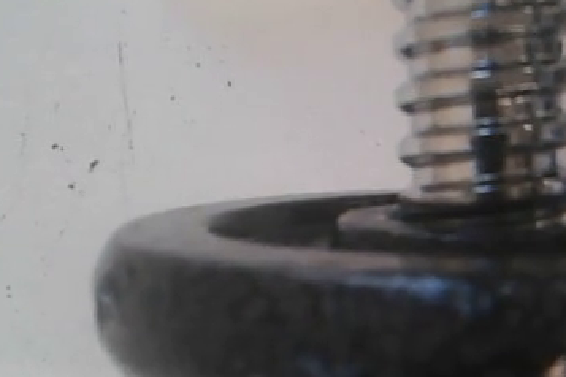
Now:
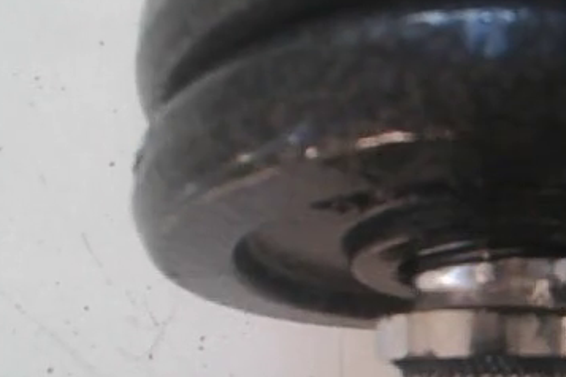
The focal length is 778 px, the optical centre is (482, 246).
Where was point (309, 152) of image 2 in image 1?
moved
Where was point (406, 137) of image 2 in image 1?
moved
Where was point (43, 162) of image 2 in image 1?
out of view
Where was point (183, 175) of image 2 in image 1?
moved
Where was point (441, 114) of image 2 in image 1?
moved
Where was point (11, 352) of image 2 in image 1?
out of view
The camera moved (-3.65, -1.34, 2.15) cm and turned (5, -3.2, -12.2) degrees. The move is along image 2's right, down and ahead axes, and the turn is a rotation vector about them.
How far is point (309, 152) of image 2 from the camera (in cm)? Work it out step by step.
Match in image 1: it moved, so can't triangulate
Depth by eye ≈ 6.0 cm
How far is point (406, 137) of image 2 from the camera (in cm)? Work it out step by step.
Match in image 1: it moved, so can't triangulate
Depth by eye ≈ 5.8 cm
